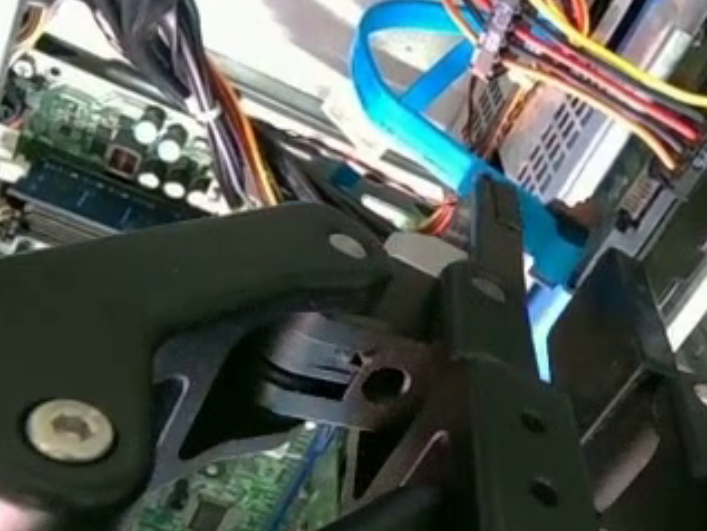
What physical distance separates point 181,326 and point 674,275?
14.1 centimetres

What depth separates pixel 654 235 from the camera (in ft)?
0.638

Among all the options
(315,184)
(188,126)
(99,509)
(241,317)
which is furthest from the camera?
(188,126)

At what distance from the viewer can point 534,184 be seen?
228 millimetres

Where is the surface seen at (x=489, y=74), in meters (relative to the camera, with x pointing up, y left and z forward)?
(0.039, -0.028, 0.183)

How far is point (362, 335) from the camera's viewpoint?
0.117 metres

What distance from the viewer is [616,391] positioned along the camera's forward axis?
12.8 cm

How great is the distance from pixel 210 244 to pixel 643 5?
15.6 cm

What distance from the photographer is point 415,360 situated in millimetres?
118

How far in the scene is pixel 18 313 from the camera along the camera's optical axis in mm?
83

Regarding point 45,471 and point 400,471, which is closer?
point 45,471

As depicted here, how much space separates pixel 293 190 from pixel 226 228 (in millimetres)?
180

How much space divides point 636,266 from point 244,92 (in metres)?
0.211

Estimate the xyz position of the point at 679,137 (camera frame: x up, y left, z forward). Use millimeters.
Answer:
(26, -67, 175)

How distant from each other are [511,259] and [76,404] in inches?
2.87

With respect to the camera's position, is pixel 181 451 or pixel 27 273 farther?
pixel 181 451

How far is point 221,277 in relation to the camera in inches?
3.94

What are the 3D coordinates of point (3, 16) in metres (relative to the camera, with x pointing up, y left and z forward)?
(0.043, 0.060, 0.166)

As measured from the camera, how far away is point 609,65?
6.76 inches

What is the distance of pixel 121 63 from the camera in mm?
331

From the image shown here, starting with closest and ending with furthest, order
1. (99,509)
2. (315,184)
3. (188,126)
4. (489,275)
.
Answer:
(99,509), (489,275), (315,184), (188,126)

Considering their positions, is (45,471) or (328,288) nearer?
(45,471)

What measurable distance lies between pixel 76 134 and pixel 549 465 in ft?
0.922
